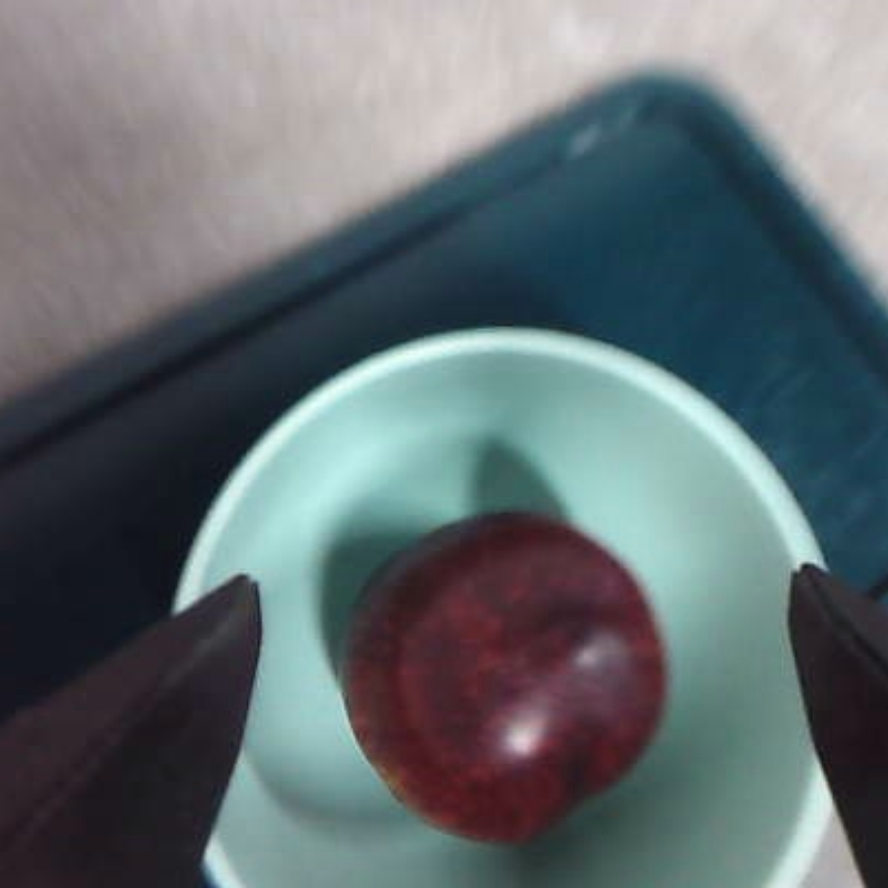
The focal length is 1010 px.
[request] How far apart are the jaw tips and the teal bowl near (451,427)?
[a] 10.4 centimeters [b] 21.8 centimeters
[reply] a
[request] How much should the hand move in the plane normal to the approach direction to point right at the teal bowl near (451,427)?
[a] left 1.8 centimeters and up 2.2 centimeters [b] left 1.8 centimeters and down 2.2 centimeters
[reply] b
